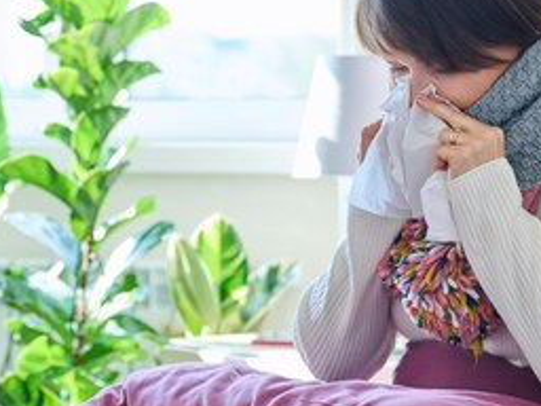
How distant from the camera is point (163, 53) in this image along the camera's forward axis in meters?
4.10

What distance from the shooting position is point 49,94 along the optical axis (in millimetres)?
4139

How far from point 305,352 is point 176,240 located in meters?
1.41

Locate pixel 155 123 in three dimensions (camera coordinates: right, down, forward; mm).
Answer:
(-267, -184, 4098)

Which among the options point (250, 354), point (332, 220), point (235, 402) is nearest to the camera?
point (235, 402)

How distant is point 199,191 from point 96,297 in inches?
19.6

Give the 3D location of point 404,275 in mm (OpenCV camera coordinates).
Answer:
(146, 79, 1895)

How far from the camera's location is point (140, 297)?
11.5 ft

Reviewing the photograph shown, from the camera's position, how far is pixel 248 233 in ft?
12.6

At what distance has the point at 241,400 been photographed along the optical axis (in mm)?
1712

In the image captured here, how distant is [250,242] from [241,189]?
0.12m

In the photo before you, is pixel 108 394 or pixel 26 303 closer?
pixel 108 394

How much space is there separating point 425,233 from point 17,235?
84.2 inches

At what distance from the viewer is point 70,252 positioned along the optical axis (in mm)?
3463

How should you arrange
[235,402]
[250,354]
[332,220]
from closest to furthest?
1. [235,402]
2. [250,354]
3. [332,220]

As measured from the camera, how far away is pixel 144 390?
1.86 m

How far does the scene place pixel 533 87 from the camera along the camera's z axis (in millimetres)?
1814

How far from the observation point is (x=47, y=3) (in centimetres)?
344

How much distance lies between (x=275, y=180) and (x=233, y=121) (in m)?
0.27

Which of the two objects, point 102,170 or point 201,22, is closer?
point 102,170

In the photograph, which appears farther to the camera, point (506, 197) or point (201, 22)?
point (201, 22)

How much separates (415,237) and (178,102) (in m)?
2.19

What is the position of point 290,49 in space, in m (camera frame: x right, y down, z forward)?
(0.05, -0.35, 3.99)
